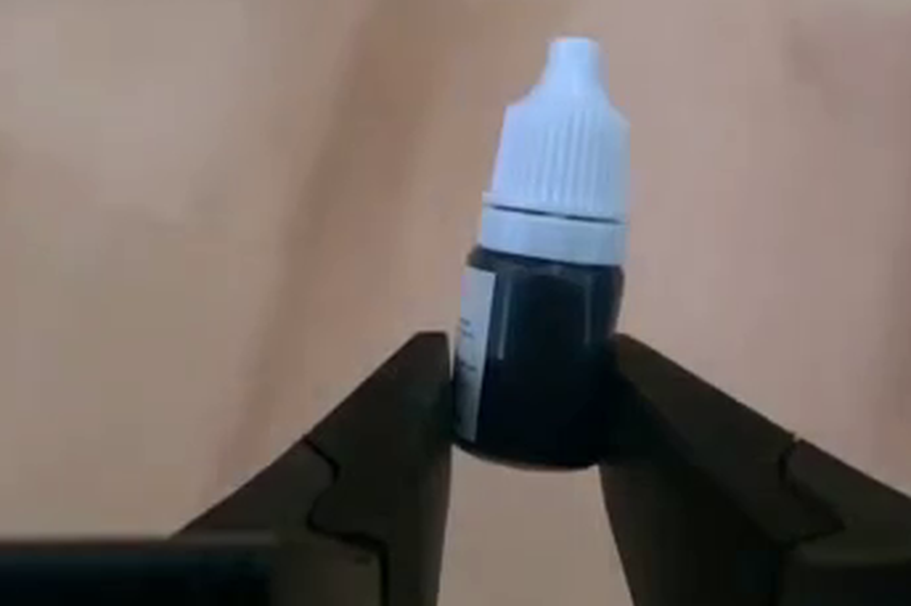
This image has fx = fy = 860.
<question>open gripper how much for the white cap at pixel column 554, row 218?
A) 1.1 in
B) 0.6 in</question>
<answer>B</answer>
